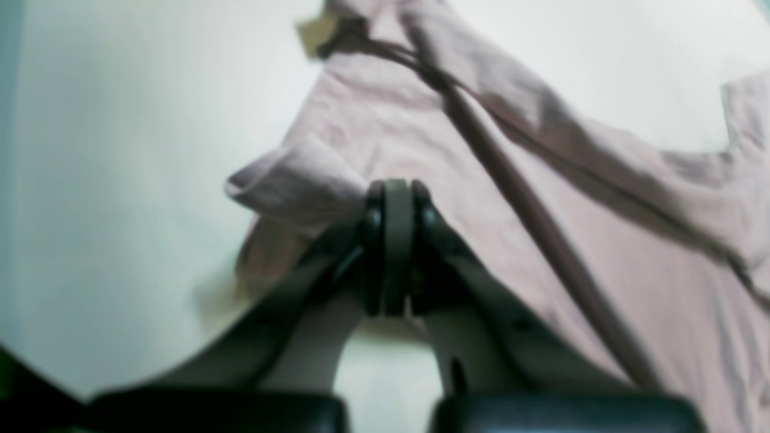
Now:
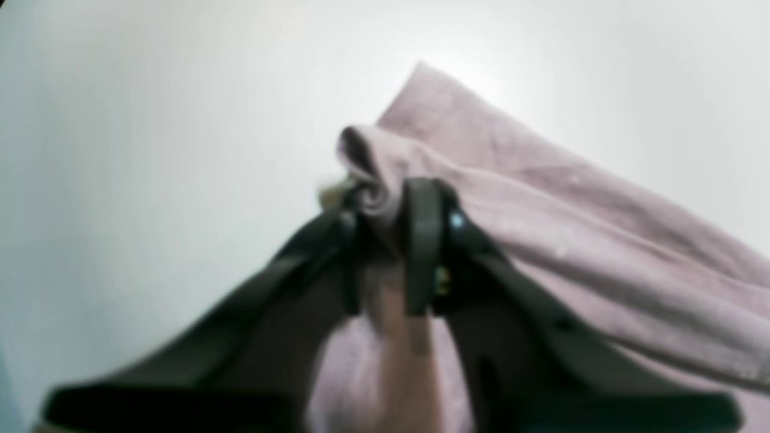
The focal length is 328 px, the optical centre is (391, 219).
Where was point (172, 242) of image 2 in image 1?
[147, 26]
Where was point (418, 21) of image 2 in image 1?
out of view
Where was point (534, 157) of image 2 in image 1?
[382, 27]
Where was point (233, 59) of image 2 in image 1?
out of view
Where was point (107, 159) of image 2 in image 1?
out of view
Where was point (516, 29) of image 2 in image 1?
out of view
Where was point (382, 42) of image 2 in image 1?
out of view
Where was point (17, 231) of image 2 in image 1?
[43, 0]
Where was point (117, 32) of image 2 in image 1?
out of view
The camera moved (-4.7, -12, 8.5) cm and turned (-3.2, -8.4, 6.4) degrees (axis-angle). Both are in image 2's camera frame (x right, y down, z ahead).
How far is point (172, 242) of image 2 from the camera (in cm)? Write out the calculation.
In image 1: (147, 26)
Lens distortion: small
Without the rotation = (147, 26) rotated by (3.2, 8.4, -6.4) degrees = (190, 45)
Parallax in y = 45 - 242 = -197 px
Pixels from centre = 45 - 219 = -174 px
Depth = (focal length * move down - pixels from centre * move ahead) / parallax = (328 * (-12) - (-174) * 8.5) / (-197) = (-3936 - (-1479)) / (-197) = -2457 / (-197) = 12.5 cm
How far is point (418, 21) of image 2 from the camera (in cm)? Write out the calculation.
In image 1: out of view, so can't triangulate
Estimated depth ~ 13.7 cm
